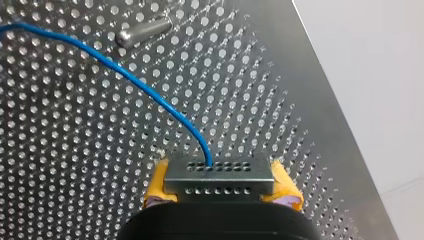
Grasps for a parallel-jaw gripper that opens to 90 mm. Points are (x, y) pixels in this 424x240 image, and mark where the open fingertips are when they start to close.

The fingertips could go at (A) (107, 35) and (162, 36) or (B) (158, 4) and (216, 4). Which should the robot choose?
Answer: A

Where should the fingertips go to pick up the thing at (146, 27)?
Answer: [[125, 11], [145, 56]]

